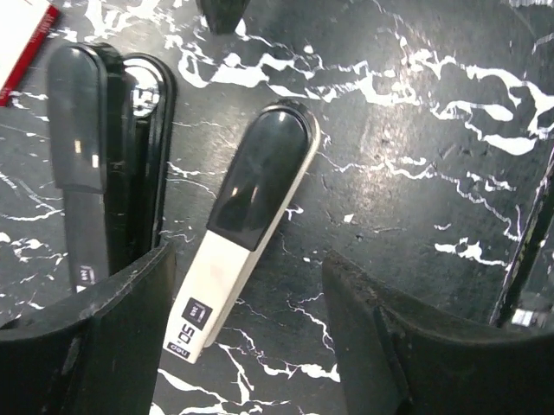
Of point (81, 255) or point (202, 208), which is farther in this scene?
point (202, 208)

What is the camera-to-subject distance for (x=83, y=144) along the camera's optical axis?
6.15 inches

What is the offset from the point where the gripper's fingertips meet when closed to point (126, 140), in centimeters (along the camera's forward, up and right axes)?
(2.6, 5.1, -5.9)

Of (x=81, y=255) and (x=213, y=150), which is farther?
(x=213, y=150)

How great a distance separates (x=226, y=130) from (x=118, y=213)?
0.078 m

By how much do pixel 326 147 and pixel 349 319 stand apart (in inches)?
5.12

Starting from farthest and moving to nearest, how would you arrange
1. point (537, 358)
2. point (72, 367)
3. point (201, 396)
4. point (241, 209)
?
1. point (201, 396)
2. point (241, 209)
3. point (72, 367)
4. point (537, 358)

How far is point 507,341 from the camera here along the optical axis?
0.142ft

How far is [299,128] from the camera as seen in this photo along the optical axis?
0.152 m

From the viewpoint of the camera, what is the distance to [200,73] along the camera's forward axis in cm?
21.4

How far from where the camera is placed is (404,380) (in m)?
0.069

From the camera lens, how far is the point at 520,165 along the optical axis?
21.6cm

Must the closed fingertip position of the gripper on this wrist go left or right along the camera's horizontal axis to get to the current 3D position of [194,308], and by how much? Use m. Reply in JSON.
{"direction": "left", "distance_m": 0.029}

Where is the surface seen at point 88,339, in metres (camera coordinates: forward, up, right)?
(0.070, -0.026, -0.037)

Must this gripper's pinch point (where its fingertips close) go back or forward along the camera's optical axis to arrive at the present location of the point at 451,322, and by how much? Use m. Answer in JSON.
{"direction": "back", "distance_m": 0.068}

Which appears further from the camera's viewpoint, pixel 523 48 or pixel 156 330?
pixel 523 48

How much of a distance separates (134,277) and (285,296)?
0.438 ft

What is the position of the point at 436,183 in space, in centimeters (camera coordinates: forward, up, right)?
(21.8, 1.3, 9.0)

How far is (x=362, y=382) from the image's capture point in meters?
0.094

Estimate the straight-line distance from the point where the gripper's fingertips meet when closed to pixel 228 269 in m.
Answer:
0.029

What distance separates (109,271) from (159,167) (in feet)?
0.219

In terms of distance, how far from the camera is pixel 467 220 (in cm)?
22.0

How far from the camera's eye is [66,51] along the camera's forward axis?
0.480 ft

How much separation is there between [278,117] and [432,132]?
0.108 m

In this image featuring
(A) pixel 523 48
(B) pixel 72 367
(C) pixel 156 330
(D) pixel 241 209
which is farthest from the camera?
(A) pixel 523 48

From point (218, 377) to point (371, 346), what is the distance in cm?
17.6

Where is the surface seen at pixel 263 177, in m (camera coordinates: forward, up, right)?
(0.155, 0.012, -0.006)
